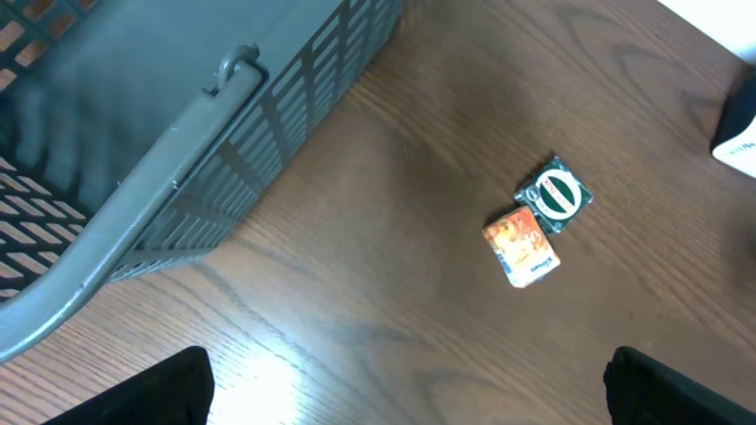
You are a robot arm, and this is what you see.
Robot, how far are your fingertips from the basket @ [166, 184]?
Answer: 12.8 cm
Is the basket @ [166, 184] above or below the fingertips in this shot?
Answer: above
